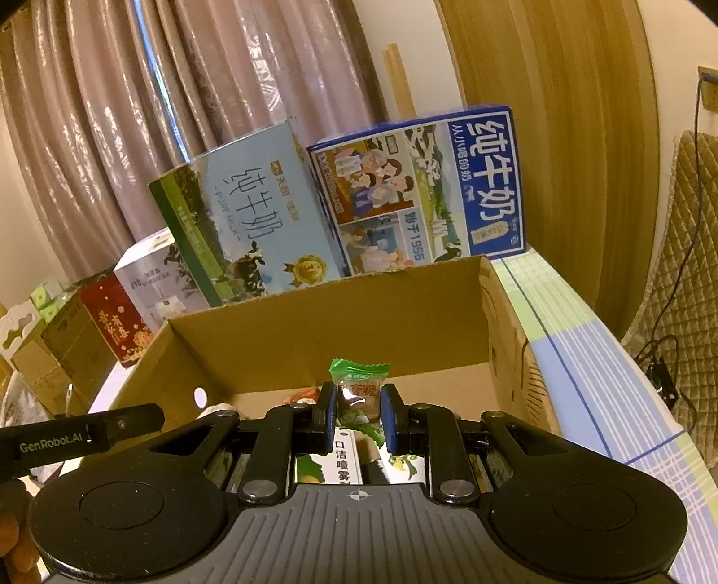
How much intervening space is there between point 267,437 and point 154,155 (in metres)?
1.495

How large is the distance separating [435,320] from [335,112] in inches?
46.10

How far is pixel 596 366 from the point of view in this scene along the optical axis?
28.2 cm

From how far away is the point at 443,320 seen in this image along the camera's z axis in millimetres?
304

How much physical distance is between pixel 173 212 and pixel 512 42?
58.5 centimetres

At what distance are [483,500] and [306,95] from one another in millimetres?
1387

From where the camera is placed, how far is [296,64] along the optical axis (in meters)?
1.030

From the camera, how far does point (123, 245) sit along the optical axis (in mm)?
1266

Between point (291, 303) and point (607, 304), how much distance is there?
80.2cm

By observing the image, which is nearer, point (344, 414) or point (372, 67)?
point (344, 414)

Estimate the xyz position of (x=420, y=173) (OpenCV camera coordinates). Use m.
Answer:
(0.083, -0.183, 0.417)

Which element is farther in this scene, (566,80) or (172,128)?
(172,128)

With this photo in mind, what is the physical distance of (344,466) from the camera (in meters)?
0.252

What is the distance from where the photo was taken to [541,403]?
0.474 feet

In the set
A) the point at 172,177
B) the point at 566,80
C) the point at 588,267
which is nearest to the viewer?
the point at 172,177

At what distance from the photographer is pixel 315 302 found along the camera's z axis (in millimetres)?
302

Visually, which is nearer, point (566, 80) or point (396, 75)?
point (566, 80)

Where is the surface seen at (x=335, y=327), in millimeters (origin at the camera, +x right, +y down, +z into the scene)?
(-21, 15, 319)

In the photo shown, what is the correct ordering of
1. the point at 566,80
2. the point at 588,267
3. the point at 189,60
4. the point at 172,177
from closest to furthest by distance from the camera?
the point at 172,177 < the point at 566,80 < the point at 588,267 < the point at 189,60

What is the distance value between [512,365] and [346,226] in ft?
1.088

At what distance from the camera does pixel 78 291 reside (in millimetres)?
1000

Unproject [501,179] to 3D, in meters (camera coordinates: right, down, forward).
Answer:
(0.199, -0.183, 0.412)

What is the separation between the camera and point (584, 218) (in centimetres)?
55.6
